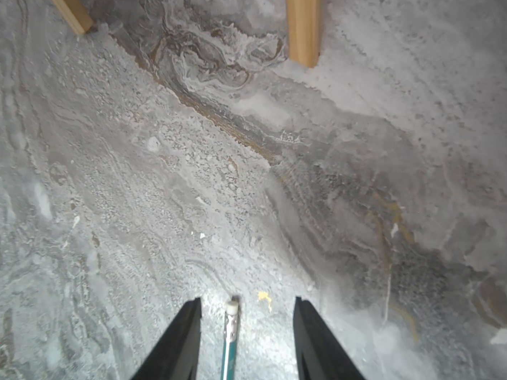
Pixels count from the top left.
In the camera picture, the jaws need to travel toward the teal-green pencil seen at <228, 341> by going down.
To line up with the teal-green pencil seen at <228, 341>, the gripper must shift left.
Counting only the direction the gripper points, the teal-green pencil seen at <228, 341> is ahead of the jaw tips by 0.024 metres.
